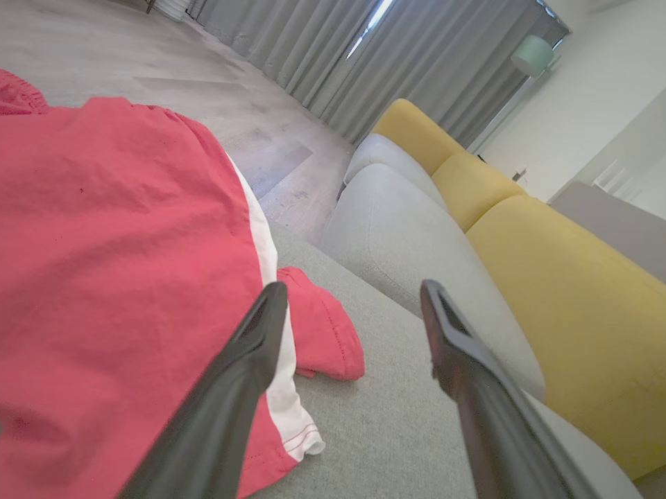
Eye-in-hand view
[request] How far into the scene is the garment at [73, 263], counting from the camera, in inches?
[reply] 6.4 inches.
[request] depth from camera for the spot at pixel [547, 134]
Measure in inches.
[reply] 86.4 inches.
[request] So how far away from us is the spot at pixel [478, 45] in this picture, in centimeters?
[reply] 305.3 centimeters.
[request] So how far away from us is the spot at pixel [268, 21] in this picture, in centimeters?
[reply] 318.5 centimeters.
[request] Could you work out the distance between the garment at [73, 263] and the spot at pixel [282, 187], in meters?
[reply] 1.399 meters.
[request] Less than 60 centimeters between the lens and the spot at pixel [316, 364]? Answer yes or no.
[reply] Yes.
